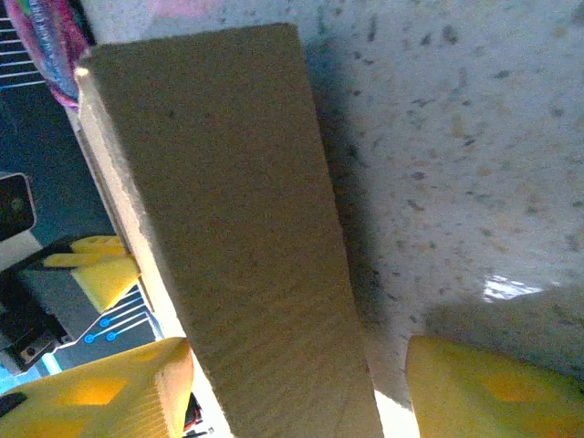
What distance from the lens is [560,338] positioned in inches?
2.57

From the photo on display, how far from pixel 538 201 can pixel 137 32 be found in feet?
0.671

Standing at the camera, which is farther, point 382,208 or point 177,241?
point 382,208

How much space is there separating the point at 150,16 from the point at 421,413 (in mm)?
192

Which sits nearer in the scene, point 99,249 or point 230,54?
point 230,54

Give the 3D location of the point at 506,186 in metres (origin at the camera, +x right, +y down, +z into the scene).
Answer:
(0.038, -0.006, 0.063)

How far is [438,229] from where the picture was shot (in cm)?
7.9

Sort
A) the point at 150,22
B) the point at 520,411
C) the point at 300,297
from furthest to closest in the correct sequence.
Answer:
the point at 150,22, the point at 300,297, the point at 520,411

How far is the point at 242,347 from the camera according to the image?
3.00 inches

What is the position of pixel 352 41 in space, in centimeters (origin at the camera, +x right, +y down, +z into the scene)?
(1.3, -4.0, 7.9)

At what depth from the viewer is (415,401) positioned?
0.088 meters

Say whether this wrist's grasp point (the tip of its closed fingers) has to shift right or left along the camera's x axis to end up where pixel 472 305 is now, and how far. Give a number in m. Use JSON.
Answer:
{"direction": "right", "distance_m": 0.038}

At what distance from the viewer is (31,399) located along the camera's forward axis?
6.4 cm

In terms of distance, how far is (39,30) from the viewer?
260mm

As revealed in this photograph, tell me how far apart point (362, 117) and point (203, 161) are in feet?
0.133

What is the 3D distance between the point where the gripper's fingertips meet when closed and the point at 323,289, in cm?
2.0

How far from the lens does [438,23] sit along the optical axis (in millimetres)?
62

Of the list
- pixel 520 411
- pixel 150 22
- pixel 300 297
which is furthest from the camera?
pixel 150 22

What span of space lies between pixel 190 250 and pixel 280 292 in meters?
0.024

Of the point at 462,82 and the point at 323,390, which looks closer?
the point at 462,82

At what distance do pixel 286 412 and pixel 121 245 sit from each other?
21.3 cm

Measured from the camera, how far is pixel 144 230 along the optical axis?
64 mm

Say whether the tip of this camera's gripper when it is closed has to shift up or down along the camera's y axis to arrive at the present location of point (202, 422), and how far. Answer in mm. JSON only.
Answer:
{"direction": "down", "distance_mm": 266}

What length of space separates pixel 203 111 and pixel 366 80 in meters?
0.038

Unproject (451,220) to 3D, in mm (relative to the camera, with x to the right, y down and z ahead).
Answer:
(33, 0, 75)

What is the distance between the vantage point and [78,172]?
724 mm

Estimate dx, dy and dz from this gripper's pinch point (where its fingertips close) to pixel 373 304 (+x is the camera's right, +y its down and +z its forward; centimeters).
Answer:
(2.3, -1.0, 1.5)
